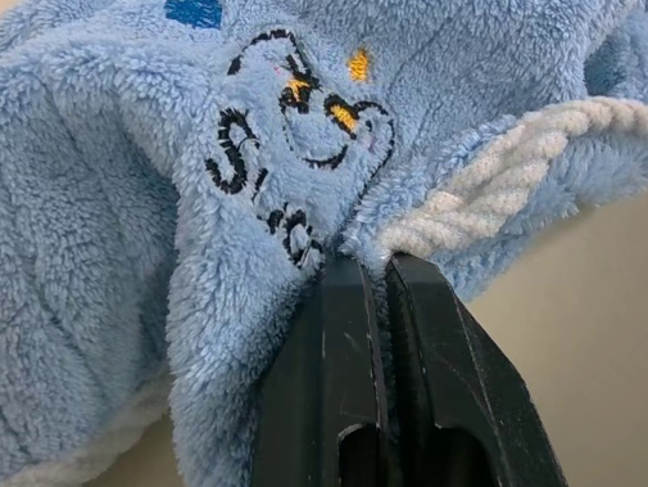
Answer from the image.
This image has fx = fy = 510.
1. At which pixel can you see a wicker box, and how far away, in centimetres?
I don't see the wicker box anywhere in the frame.
2. Find a dark stitched logo. Give the pixel, then the depth in centimetres.
x=293, y=145, 9.0 centimetres
